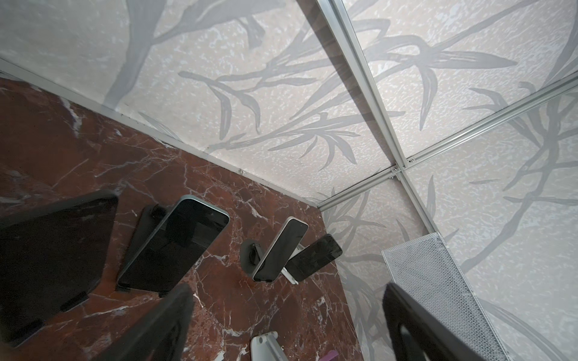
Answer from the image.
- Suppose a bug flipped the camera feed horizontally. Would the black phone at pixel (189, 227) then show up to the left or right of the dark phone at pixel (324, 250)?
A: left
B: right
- B: right
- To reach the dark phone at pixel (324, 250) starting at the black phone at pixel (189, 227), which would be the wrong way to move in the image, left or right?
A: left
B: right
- A: left
